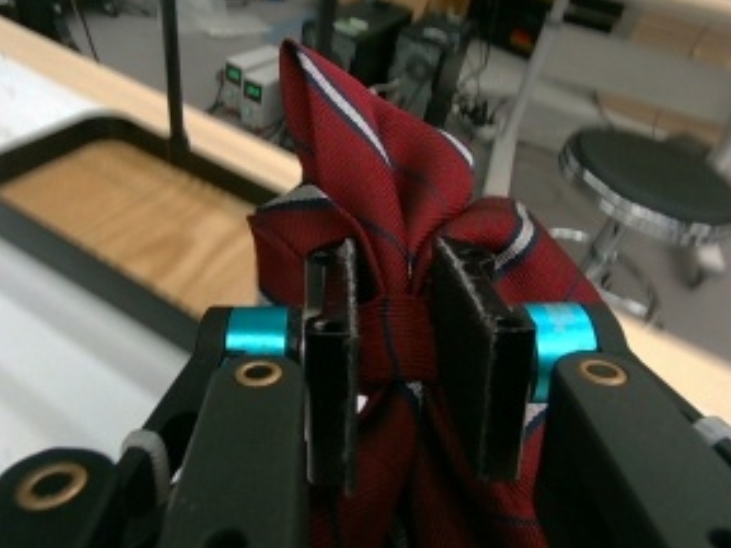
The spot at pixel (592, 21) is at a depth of 88.0 inches.
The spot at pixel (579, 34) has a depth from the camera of 61.1 inches.
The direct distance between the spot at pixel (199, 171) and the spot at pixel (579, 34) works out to 60.8 inches.
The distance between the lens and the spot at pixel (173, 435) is 2.7 inches.
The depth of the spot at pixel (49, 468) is 2.1 inches.
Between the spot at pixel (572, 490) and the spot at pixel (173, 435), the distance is 1.9 inches.
